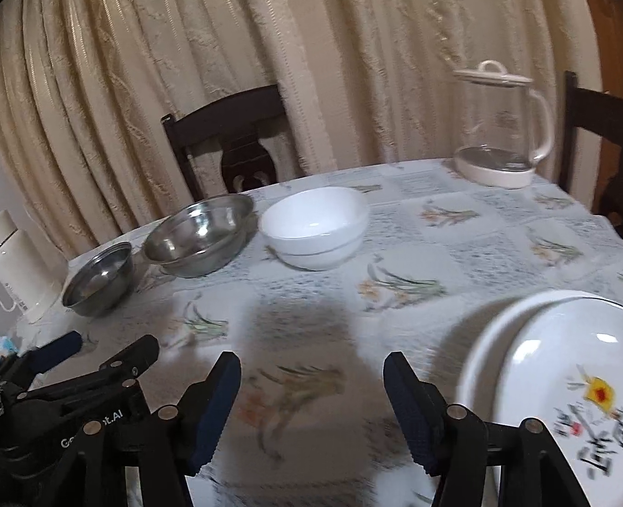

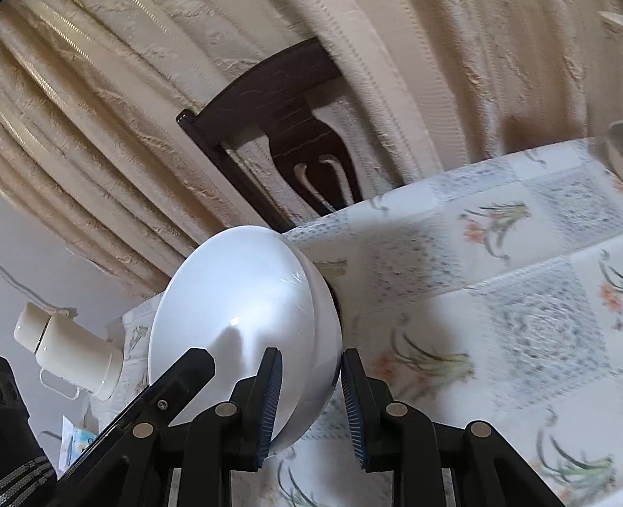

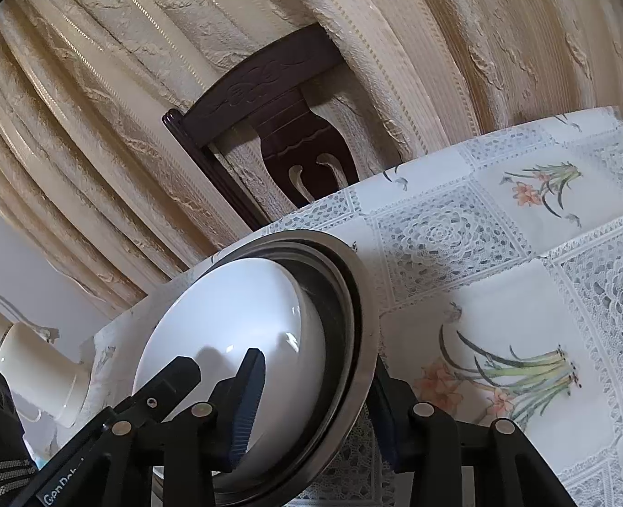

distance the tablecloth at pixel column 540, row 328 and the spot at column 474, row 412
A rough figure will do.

0.05 meters

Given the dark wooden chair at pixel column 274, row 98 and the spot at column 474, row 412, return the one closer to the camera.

The spot at column 474, row 412

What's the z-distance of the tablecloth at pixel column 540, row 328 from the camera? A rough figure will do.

0.10 meters

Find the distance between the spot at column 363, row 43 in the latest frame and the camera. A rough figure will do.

0.29 meters

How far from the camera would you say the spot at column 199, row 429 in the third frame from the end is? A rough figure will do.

0.06 meters

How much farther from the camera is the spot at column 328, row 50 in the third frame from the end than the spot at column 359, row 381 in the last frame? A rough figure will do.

0.41 meters

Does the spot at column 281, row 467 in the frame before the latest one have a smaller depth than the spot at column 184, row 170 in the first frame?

Yes

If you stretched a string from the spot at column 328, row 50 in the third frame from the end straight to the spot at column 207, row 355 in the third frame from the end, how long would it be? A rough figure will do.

0.61 meters

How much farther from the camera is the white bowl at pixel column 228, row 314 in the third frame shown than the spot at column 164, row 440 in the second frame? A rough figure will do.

0.09 meters

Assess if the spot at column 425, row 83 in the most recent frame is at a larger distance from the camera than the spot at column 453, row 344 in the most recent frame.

Yes

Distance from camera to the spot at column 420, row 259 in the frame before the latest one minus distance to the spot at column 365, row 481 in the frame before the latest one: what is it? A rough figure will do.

0.10 meters

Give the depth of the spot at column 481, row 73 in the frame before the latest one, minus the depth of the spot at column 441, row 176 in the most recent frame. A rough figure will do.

0.14 meters

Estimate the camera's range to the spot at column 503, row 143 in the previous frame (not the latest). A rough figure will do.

0.45 meters

